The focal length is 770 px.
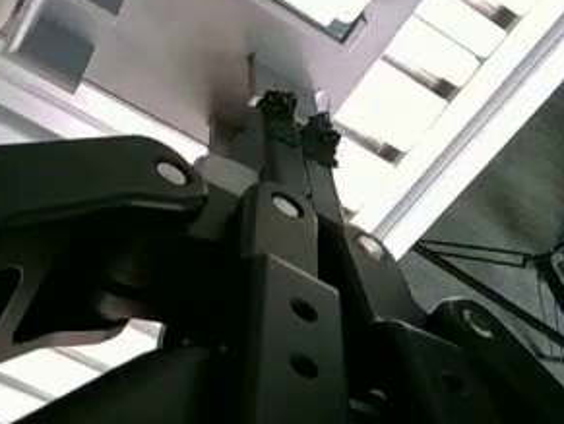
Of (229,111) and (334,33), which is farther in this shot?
(229,111)

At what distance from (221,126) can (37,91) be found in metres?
0.09

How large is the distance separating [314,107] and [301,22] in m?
0.04

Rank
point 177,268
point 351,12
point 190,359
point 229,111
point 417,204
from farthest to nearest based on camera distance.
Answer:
point 417,204, point 229,111, point 351,12, point 177,268, point 190,359

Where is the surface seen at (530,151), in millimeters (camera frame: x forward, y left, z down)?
(1368, -428, -105)

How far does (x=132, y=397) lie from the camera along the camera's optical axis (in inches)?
3.01

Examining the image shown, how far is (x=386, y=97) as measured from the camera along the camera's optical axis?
357 mm

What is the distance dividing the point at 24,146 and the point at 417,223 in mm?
315

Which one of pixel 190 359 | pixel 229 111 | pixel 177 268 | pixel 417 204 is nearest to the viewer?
pixel 190 359

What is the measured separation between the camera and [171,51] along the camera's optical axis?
33.2cm

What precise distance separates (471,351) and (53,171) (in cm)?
6.5

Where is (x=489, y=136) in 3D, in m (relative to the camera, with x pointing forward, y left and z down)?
(0.370, -0.097, -0.036)

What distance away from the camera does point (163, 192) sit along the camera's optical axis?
0.11m

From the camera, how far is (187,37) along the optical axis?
329 millimetres

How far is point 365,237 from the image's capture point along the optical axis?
132 millimetres

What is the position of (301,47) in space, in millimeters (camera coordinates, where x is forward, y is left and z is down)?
(334, -8, -71)

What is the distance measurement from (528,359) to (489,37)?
0.25m

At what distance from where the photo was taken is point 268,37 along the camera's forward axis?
1.086 ft

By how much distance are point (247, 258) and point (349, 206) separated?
0.954 feet

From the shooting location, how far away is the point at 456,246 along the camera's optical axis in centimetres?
140.3

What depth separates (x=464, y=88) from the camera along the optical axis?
0.36 metres

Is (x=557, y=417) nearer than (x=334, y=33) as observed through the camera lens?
Yes

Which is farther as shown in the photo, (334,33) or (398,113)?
(398,113)
